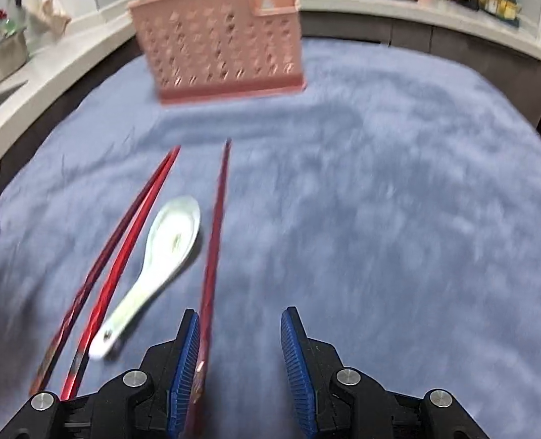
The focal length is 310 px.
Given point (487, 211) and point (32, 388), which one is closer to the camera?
point (32, 388)

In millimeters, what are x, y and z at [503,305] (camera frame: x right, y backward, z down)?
(155, -158, 52)

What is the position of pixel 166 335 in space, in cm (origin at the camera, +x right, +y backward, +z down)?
(-6.0, -16.8, 6.8)

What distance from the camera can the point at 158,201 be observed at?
243 millimetres

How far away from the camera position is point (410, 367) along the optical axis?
14.4 cm

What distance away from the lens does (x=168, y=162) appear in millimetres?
273

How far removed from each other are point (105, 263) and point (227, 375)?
123mm

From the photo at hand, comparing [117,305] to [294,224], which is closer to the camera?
[117,305]

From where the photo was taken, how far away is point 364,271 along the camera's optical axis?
0.614 ft

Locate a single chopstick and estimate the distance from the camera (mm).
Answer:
(213, 246), 209 mm

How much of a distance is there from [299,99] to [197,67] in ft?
0.405

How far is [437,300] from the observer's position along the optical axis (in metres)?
0.168

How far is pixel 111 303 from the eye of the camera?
18.4 cm

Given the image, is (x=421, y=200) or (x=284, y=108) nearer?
(x=421, y=200)

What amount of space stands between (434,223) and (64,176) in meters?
0.351

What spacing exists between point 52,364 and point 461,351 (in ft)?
0.835

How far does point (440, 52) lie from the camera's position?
0.713 meters

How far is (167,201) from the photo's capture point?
241 mm

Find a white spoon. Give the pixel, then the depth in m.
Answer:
[157,266], 0.194 m
